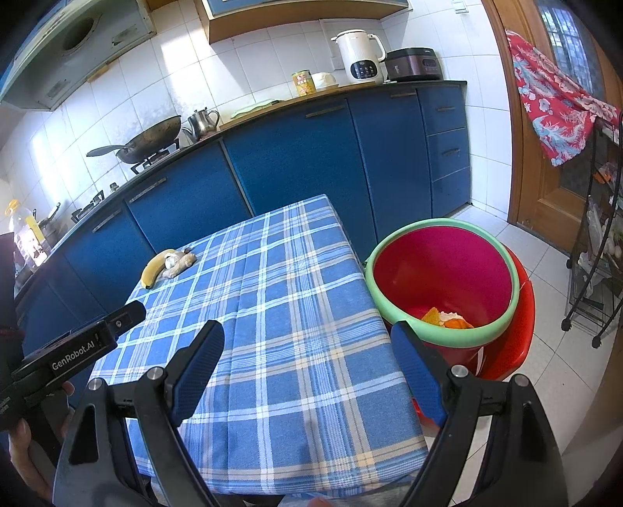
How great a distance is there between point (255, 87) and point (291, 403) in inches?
51.98

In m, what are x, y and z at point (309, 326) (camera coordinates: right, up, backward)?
(0.000, -0.081, -0.275)

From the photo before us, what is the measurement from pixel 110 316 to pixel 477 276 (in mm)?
518

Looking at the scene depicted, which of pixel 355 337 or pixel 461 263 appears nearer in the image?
pixel 355 337

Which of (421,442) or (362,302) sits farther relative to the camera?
(362,302)

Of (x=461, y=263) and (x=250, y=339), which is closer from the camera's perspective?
(x=250, y=339)

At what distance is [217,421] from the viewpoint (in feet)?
0.65

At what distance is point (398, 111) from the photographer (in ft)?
2.65

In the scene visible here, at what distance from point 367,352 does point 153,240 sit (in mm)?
785

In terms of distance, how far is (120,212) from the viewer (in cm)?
60.7

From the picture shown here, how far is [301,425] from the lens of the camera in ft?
0.59

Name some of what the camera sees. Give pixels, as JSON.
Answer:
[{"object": "wooden door", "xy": [545, 155]}, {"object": "wire rack", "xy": [595, 254]}]

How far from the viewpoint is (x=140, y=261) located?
2.334ft

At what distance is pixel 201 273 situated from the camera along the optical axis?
17.97 inches

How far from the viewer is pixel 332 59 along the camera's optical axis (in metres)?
1.02

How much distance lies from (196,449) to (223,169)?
28.95 inches

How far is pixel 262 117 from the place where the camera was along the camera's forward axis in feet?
2.16

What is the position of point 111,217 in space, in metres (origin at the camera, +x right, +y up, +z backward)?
(-0.672, 0.139, -0.594)
